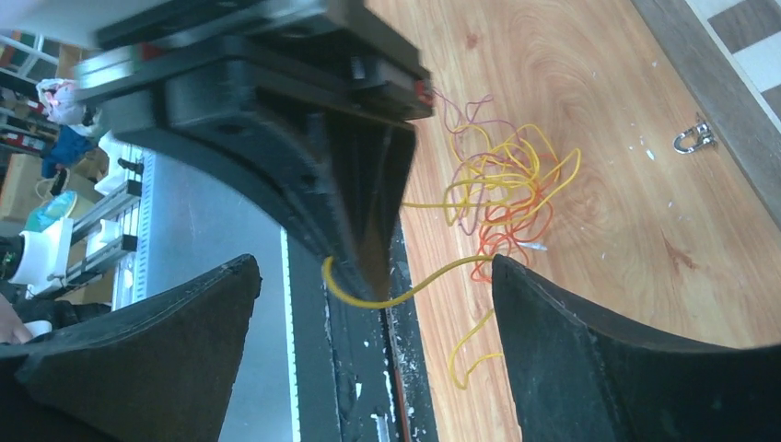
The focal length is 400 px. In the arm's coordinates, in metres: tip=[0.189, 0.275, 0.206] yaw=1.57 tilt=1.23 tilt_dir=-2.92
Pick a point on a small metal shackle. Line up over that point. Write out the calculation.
Small metal shackle: pixel (689, 138)
Going straight down, the gripper lands at: (520, 302)
Error right in the image: about 0.126 m
Error up in the image: about 0.102 m
Image right, in the arm's axes = (cos(yaw), sin(yaw)) = (cos(1.57), sin(1.57)) = (0.001, 1.000)
Image up, in the arm's axes = (-sin(yaw), cos(yaw)) = (-1.000, 0.001)
Move = error right * image right + error up * image up = 0.126 * (0.001, 1.000) + 0.102 * (-1.000, 0.001) = (-0.102, 0.126) m
New position = tip + move = (0.189, 0.275) + (-0.102, 0.126) = (0.087, 0.401) m
Length of the move = sqrt((-0.102)^2 + 0.126^2) = 0.162 m
Already lined up (within 0.02 m)? 0.162 >= 0.02, so no
